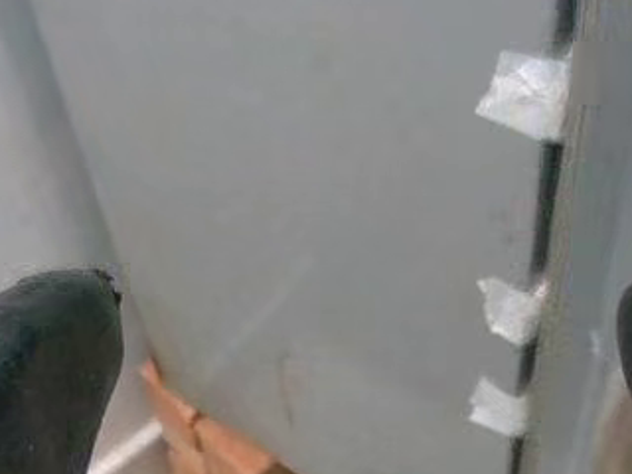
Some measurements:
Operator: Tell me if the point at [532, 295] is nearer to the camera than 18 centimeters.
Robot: no
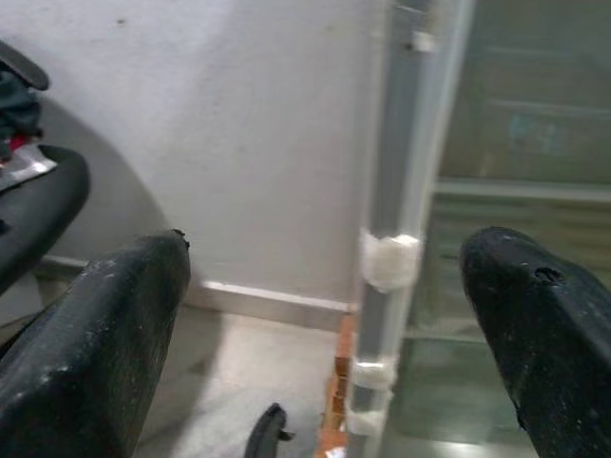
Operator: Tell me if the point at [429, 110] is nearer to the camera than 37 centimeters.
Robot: yes
